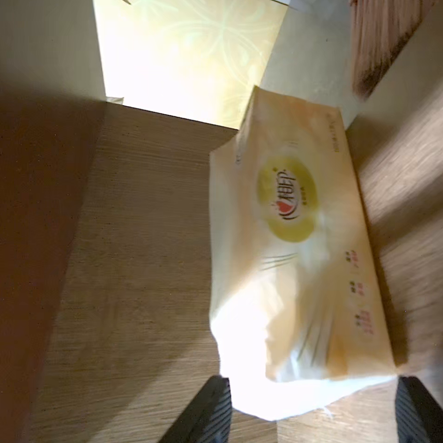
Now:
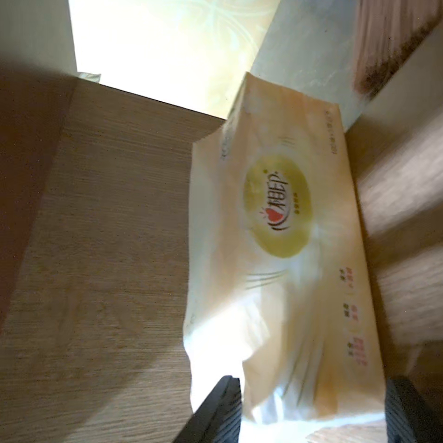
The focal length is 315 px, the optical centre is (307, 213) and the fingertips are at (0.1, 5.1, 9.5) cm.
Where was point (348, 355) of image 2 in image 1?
[355, 325]
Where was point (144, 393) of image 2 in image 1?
[177, 380]
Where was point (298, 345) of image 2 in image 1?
[309, 316]
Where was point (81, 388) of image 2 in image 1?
[122, 376]
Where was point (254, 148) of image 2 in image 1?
[264, 150]
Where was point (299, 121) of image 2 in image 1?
[304, 124]
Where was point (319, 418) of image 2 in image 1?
[331, 377]
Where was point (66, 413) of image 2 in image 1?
[110, 398]
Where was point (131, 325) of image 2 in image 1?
[163, 320]
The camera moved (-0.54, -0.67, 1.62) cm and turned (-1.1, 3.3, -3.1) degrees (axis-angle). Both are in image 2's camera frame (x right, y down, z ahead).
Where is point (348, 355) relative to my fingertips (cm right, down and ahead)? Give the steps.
Match in image 1: (355, 325)
Lens distortion: small
With the camera's turn undone = (355, 325) rotated by (1.1, -3.3, 3.1) degrees = (330, 319)
Shift in y = 319 - 355 = -36 px
Pixels from centre = 319 - 213 = 106 px
Depth = (focal length · move down - pixels from centre · move ahead) / shift = (315 · (-0.67) - 106 · 1.62) / (-36) = (-211.05 - 171.72) / (-36) = -382.77 / (-36) = 10.6 cm
Right of the camera ≈ 1.4 cm
Down from the camera ≈ 4.5 cm
From the fingertips = (right, down, depth) - fingertips = (1.4, 4.5, 10.6) - (0.1, 5.1, 9.5) = (1.3, -0.6, 1.1) cm
Is that point where the fingertips would close? maybe
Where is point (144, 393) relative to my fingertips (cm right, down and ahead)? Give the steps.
Match in image 1: (177, 380)
Lens distortion: small
With the camera's turn undone = (177, 380) rotated by (1.1, -3.3, 3.1) degrees = (148, 369)
Shift in y = 369 - 393 = -24 px
Pixels from centre = 369 - 213 = 156 px
Depth = (focal length · move down - pixels from centre · move ahead) / shift = (315 · (-0.67) - 156 · 1.62) / (-24) = (-211.05 - 252.72) / (-24) = -463.77 / (-24) = 19.3 cm
Right of the camera ≈ -10.0 cm
Down from the camera ≈ 10.4 cm
From the fingertips = (right, down, depth) - fingertips = (-10.0, 10.4, 19.3) - (0.1, 5.1, 9.5) = (-10.1, 5.3, 9.8) cm
Is that point where the fingertips would close? no
